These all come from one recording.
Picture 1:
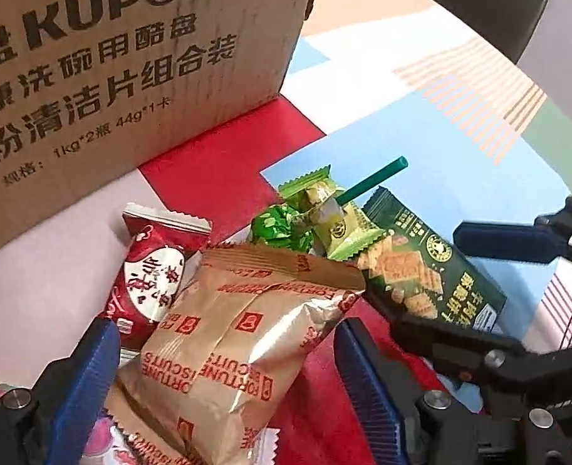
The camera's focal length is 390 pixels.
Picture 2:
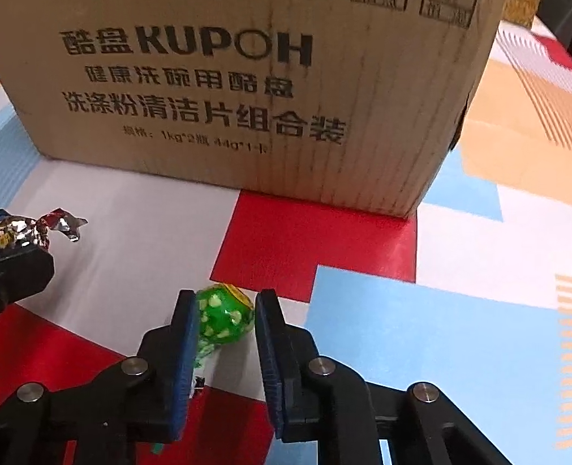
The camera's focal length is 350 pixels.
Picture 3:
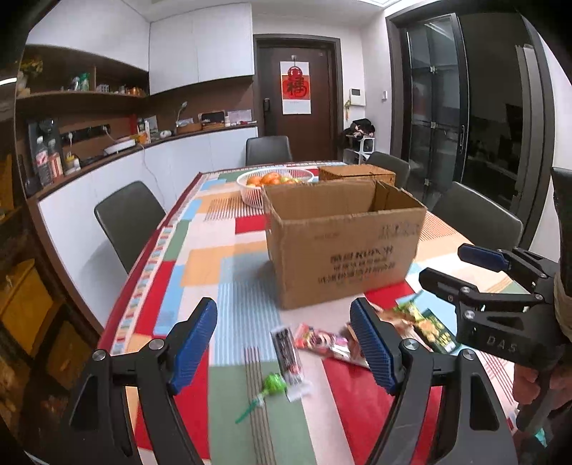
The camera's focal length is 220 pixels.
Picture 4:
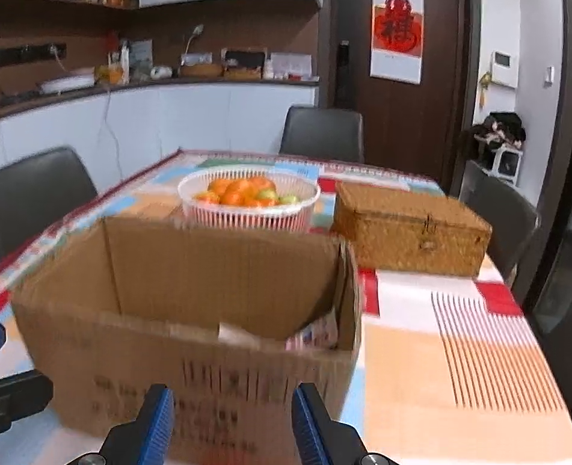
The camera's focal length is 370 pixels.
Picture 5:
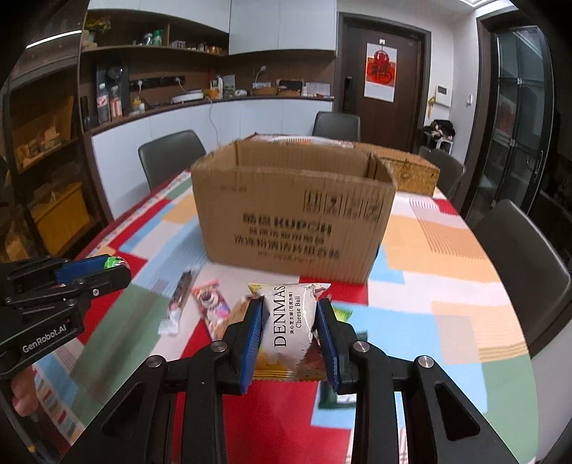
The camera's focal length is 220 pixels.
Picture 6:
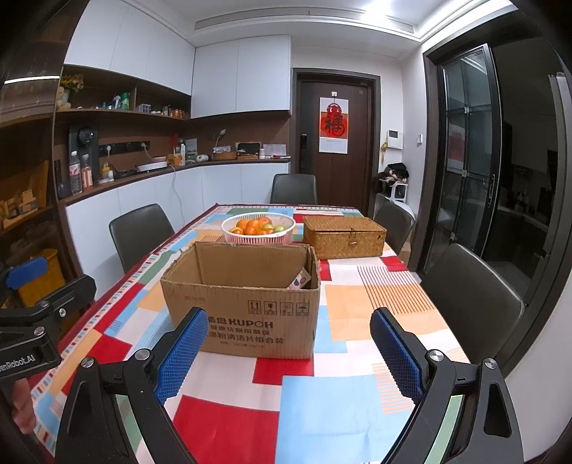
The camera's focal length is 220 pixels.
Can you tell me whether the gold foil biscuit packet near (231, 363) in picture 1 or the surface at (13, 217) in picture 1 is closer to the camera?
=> the gold foil biscuit packet near (231, 363) in picture 1
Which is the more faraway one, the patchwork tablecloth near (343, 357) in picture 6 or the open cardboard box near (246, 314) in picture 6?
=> the patchwork tablecloth
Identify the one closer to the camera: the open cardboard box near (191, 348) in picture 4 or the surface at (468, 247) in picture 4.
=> the open cardboard box near (191, 348) in picture 4
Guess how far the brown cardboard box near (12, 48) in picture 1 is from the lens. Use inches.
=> ~2.9 inches
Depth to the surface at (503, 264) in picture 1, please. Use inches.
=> ~7.6 inches
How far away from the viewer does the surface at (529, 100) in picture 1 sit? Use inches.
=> ~12.4 inches
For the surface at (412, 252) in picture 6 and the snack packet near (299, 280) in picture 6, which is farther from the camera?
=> the surface at (412, 252) in picture 6
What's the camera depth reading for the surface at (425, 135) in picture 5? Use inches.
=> ~68.2 inches
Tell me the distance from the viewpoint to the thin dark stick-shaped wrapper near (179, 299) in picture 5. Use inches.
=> ~9.7 inches
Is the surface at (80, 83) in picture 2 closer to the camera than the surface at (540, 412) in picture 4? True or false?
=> true
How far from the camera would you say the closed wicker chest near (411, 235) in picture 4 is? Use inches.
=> ~21.6 inches
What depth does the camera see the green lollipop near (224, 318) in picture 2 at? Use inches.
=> ~5.0 inches
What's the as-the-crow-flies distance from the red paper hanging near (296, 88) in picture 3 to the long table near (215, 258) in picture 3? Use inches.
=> ~94.7 inches
